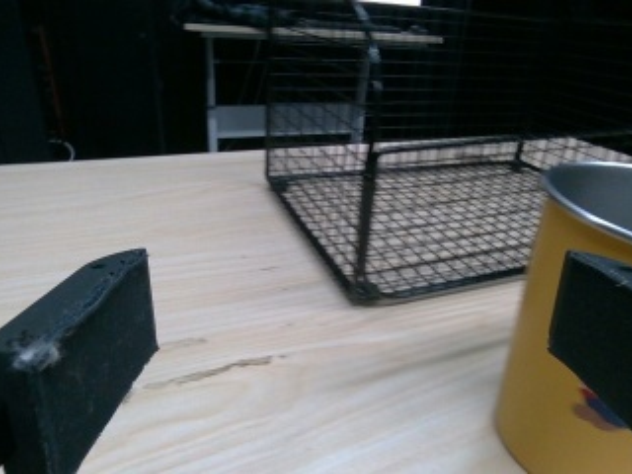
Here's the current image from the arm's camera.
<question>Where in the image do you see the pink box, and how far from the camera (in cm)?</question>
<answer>I can't spot any pink box.</answer>
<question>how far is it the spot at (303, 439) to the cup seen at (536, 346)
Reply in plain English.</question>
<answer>My estimate is 10.0 cm.</answer>
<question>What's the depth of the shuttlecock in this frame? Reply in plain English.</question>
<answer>This photo doesn't show any shuttlecock.</answer>
